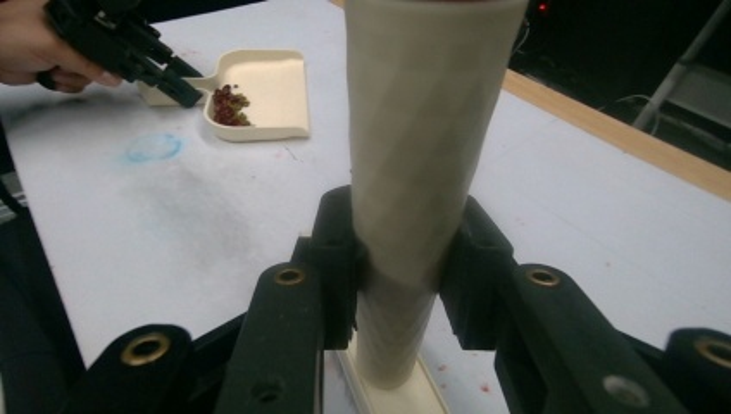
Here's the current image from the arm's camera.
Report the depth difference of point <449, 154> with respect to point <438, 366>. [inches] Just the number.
-6.3
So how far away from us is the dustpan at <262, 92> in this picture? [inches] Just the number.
17.2
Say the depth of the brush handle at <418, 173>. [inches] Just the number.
2.7
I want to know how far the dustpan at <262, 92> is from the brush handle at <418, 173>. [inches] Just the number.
16.2
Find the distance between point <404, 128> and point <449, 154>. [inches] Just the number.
0.4
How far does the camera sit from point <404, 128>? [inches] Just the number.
2.4
